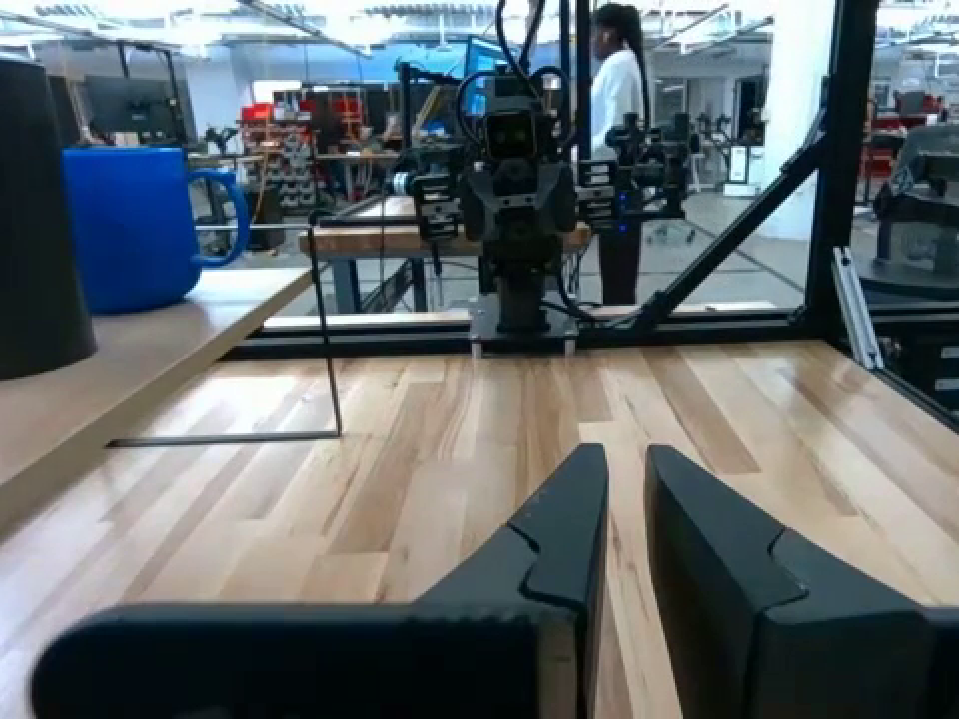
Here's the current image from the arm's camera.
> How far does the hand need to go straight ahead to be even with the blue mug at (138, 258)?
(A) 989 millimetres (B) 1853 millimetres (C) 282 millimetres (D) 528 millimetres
(C)
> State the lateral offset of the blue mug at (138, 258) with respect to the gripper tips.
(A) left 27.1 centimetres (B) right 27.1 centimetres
(A)
